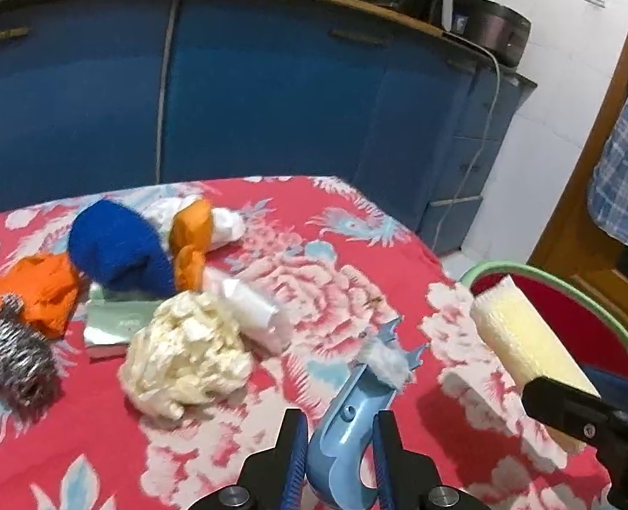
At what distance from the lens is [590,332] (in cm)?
39.9

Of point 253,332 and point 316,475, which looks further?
point 253,332

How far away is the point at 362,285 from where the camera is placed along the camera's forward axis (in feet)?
1.000

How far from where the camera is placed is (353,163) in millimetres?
870

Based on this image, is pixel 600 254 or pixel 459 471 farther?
pixel 600 254

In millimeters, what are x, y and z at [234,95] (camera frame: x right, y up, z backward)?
(-131, 263, -596)

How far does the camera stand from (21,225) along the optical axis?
0.302 m

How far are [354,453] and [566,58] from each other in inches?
58.10

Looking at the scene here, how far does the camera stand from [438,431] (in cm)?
20.0

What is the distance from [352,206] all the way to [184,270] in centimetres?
24.4

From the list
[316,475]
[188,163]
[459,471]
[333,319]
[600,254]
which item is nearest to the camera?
[316,475]

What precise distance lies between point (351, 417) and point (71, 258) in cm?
20.7

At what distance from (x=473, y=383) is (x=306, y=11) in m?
0.622

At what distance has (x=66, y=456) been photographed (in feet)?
0.485

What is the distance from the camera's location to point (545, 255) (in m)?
1.257

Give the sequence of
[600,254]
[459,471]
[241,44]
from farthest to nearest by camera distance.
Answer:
[600,254] > [241,44] > [459,471]

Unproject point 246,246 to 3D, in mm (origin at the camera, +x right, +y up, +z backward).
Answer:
(-56, 8, -322)

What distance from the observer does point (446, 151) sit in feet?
3.573

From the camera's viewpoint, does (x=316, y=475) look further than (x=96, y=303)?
No

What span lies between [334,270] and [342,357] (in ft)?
0.304

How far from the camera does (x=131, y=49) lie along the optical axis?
446 millimetres

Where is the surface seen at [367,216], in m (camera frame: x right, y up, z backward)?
(0.055, 0.041, -0.407)

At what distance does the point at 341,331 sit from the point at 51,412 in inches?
7.46
